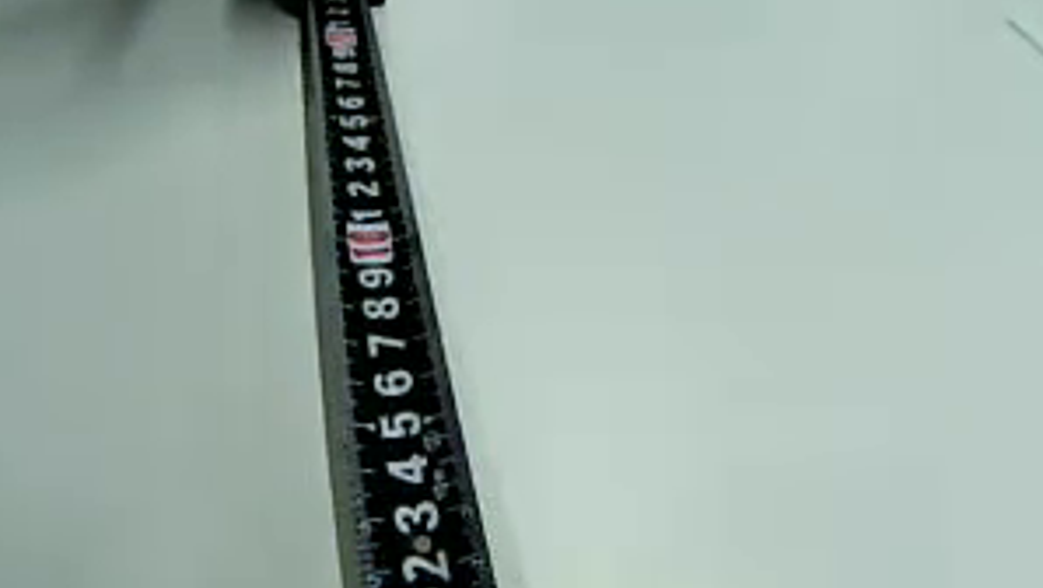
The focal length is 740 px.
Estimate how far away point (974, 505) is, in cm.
13.8
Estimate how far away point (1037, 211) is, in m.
0.204
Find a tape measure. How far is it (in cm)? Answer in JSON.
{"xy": [414, 551], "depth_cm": 12.1}
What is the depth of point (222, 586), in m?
0.132
